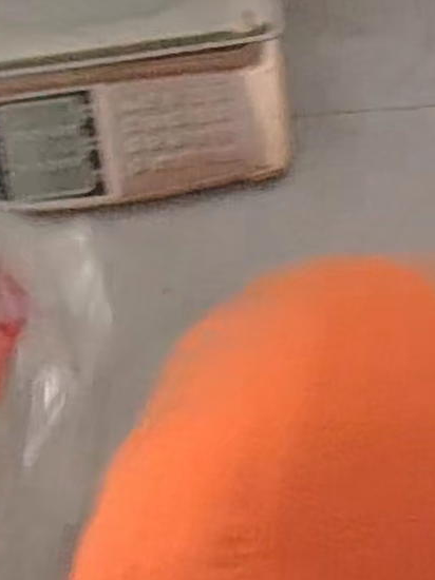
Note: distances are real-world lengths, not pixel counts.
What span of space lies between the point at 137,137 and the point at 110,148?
28 mm

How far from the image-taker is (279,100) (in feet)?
2.427

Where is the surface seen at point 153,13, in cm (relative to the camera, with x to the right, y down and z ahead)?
(-6.3, -27.4, 76.2)

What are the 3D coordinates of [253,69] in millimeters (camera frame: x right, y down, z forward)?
(34, -209, 727)

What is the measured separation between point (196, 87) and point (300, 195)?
143mm

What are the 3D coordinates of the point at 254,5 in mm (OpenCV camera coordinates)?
(36, -273, 733)

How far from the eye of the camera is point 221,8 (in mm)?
745

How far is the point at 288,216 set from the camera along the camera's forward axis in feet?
2.461

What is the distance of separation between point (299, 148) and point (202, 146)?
0.317ft

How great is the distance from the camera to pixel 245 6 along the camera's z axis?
2.416ft

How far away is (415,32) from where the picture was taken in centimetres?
86.1

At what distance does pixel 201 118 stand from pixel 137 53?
8.5 cm

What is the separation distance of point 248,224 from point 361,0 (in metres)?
0.320

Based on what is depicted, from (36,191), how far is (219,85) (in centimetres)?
19.6

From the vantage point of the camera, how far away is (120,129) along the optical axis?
737 millimetres

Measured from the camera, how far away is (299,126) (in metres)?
0.773

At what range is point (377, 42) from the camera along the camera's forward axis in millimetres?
867

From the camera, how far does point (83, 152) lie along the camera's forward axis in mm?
734
